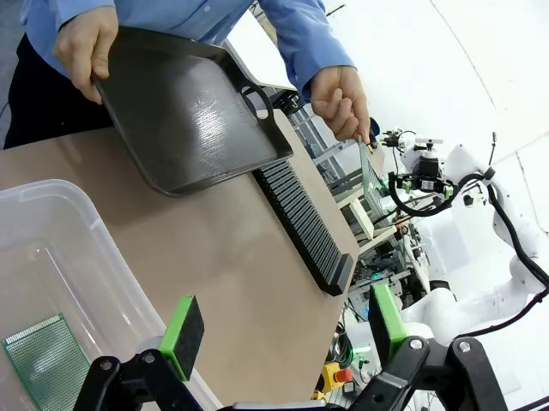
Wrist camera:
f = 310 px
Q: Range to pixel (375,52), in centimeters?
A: roughly 358.1 cm
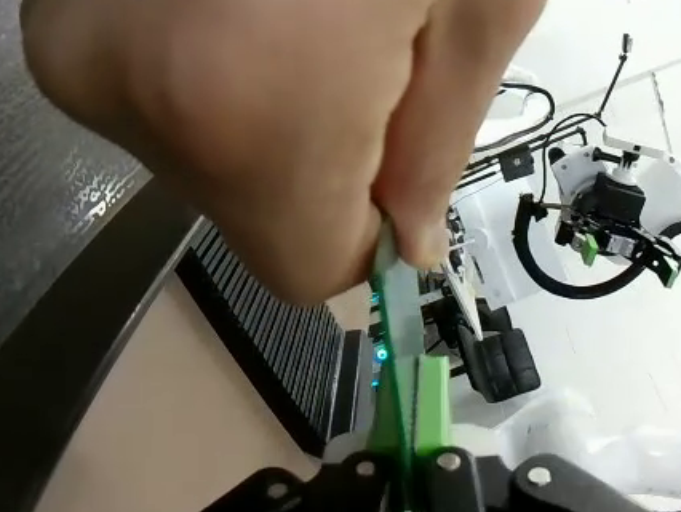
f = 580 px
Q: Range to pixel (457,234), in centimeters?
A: roughly 257.5 cm
